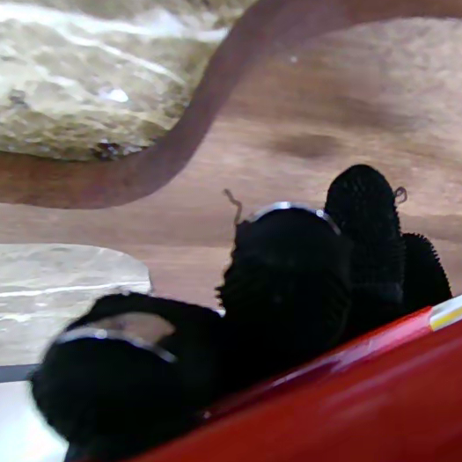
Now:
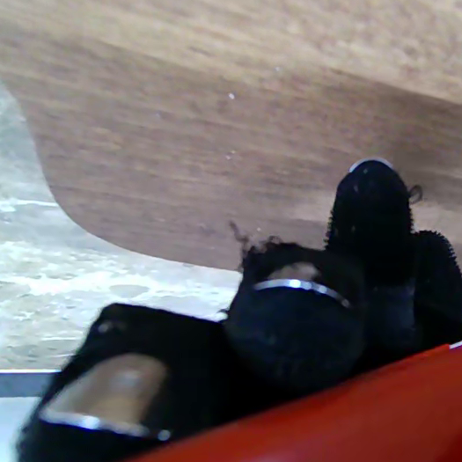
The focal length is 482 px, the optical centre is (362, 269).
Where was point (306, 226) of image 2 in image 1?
hidden
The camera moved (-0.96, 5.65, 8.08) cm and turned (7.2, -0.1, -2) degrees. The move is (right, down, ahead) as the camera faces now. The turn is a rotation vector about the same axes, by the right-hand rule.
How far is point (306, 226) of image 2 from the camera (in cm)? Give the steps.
Match in image 1: hidden, so can't triangulate
Depth by eye ~ 17.9 cm
